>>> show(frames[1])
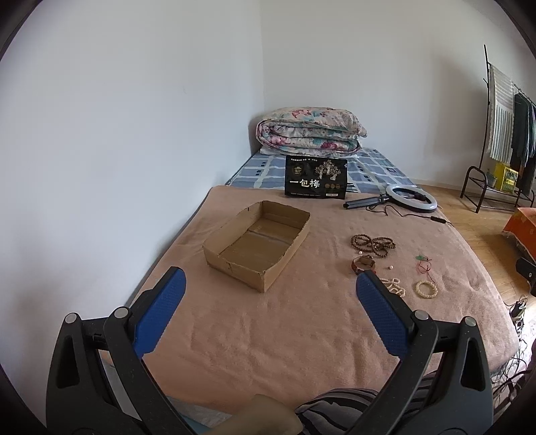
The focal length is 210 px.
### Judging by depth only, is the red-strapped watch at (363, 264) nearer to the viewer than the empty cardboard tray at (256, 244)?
Yes

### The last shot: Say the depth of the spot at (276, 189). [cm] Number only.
83.3

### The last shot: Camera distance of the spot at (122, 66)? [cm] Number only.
27.5

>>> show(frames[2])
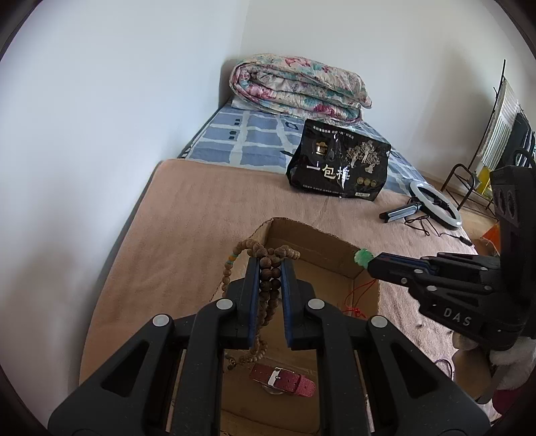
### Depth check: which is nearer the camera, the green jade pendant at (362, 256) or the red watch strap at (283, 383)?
red watch strap

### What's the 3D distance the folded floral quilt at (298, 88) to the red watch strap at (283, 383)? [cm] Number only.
106.6

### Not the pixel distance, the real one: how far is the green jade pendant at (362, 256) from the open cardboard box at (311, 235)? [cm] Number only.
11.2

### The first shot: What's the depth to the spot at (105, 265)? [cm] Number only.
31.8

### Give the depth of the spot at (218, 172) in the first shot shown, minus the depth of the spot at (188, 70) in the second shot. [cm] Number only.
46.0

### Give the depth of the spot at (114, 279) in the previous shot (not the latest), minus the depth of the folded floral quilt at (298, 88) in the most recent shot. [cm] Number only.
-53.9

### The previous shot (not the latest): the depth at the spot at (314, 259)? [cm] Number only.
48.4

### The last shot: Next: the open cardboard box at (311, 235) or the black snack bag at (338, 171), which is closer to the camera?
open cardboard box

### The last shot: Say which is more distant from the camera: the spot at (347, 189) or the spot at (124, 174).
spot at (347, 189)

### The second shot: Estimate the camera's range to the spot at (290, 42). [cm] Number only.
104.8

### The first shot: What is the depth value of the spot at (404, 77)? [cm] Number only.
126.9

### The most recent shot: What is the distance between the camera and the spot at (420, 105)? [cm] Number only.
125.7

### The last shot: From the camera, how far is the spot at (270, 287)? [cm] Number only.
11.3

